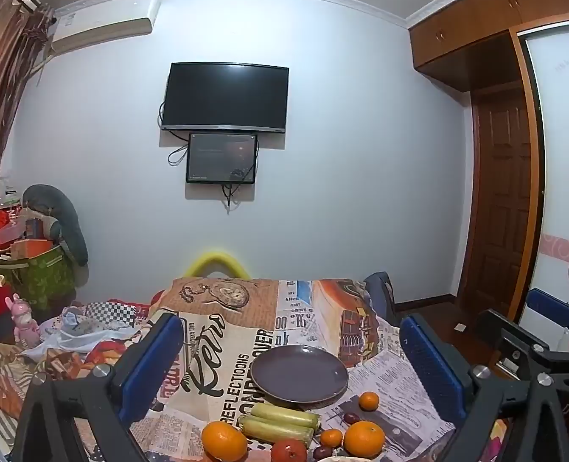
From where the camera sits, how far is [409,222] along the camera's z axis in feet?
6.070

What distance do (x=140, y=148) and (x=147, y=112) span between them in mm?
230

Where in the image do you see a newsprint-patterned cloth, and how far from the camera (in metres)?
[224, 362], 0.502 metres

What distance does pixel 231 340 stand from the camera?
0.585 m

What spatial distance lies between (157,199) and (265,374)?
1.289 m

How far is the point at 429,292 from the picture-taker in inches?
80.45

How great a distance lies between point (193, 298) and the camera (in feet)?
2.353

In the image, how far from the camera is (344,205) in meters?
1.699

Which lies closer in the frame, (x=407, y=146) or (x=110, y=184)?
(x=110, y=184)

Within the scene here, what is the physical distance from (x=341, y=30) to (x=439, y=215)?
1.681m

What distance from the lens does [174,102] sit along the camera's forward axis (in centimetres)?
128.3

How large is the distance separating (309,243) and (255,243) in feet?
1.153

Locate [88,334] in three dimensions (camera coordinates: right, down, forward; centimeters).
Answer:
(-59.2, 30.0, 57.2)

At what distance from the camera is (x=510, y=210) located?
1.482m

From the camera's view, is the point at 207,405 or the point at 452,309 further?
the point at 452,309

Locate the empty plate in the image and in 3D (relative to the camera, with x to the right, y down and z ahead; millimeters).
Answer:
(299, 376), at (29, 295, 472)

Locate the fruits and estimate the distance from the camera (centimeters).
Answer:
[292, 434], 29.2 centimeters

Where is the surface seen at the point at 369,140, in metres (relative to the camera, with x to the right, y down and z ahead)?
(0.587, -0.632, 1.670)

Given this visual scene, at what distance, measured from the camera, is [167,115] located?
1.290m
